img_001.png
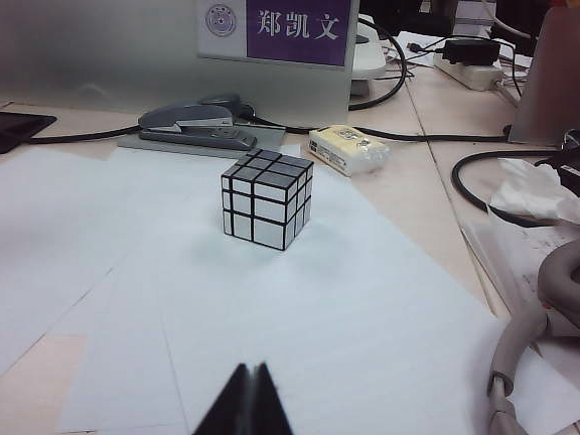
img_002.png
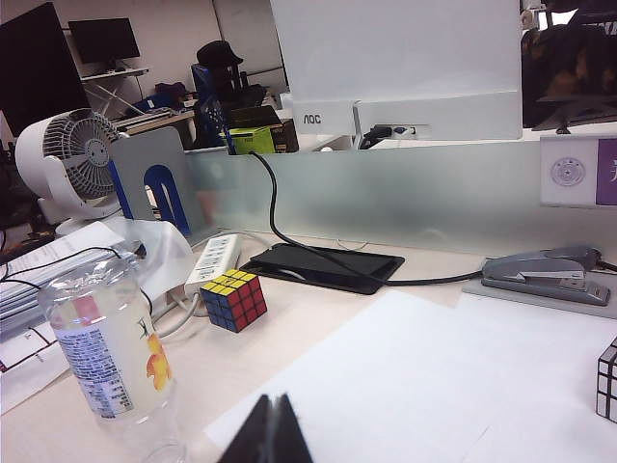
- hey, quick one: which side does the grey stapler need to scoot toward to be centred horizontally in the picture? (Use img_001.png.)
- Right.
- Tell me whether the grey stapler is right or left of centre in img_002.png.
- Right.
